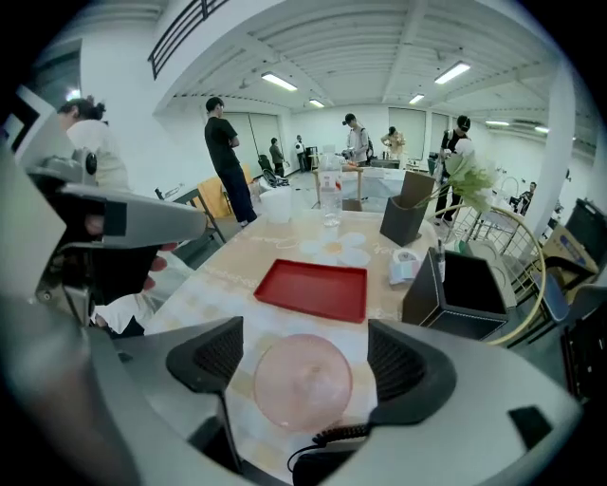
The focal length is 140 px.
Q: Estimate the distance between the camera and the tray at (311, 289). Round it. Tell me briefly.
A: The depth of the tray at (311, 289) is 0.26 metres.
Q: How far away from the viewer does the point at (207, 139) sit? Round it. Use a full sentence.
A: The z-distance from the camera to the point at (207, 139) is 1.07 metres.
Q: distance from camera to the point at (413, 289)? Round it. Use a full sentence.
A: The camera sees the point at (413, 289) at a depth of 0.17 metres.
